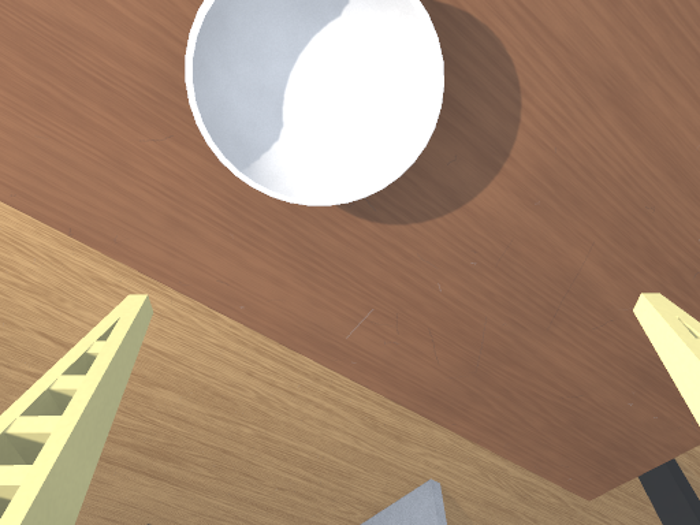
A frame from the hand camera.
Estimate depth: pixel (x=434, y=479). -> 80.3 inches
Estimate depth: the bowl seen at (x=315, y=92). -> 9.0 inches
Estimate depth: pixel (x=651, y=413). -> 14.9 inches
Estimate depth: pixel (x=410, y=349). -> 13.2 inches
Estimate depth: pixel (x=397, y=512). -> 82.5 inches
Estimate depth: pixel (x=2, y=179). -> 10.1 inches
